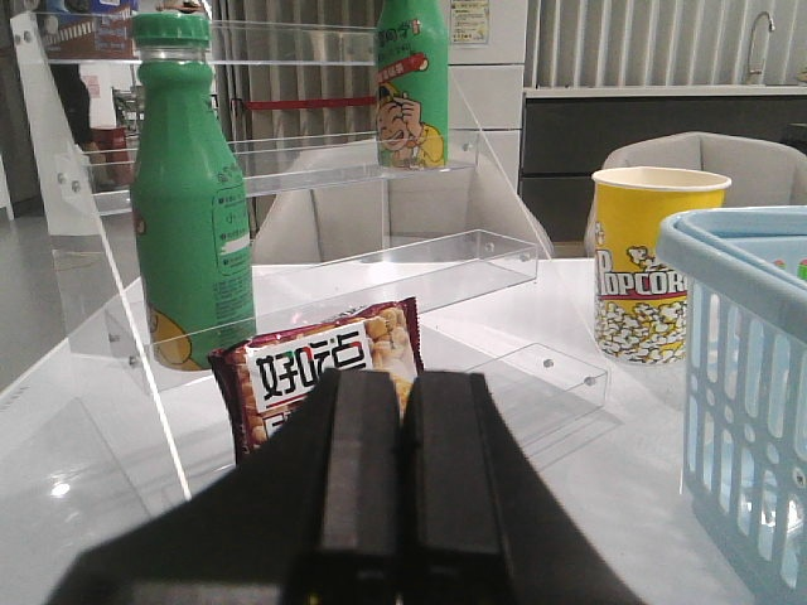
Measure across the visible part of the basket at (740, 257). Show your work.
True size ≈ 21.1 cm
Opposite edges: (731, 209), (731, 564)
Size in the image = 564 - 209 = 355 px
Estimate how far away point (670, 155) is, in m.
1.148
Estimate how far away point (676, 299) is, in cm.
57.4
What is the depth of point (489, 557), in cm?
6.9
